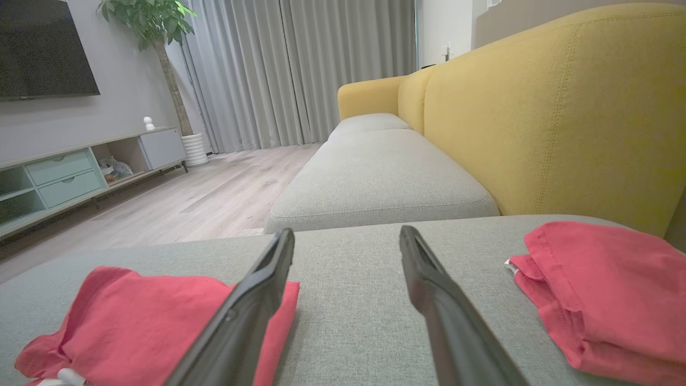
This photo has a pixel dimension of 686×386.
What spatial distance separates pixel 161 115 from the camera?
116.74 inches

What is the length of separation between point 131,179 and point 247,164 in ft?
3.370

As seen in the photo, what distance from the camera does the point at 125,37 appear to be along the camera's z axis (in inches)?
100.22

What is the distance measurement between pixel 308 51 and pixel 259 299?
12.441 ft

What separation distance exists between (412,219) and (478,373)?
0.537 meters

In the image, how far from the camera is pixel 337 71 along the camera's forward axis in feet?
10.847

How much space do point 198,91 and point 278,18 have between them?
143.9cm

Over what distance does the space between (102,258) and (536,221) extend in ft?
2.397

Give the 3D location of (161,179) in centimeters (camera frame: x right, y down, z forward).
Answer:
(-191.8, -36.6, 274.8)

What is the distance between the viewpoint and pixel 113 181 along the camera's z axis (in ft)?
6.980

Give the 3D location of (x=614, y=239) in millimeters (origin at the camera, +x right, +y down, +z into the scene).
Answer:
(242, 23, 226)

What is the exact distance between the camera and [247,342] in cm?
6.7

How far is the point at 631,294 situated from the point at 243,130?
4071mm

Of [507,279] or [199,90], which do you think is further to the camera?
[199,90]

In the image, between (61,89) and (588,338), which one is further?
(61,89)

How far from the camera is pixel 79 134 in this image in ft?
6.870

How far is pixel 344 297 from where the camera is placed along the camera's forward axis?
27.0cm

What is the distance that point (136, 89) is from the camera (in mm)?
2657

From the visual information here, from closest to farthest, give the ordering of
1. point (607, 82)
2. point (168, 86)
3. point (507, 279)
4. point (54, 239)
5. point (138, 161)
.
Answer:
point (507, 279), point (607, 82), point (54, 239), point (138, 161), point (168, 86)

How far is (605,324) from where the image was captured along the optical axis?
170mm

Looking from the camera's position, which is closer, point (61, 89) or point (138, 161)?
point (61, 89)

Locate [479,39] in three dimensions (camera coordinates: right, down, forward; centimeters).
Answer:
(74.0, -94.8, 140.1)

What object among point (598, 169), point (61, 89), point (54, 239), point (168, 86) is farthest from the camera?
point (168, 86)
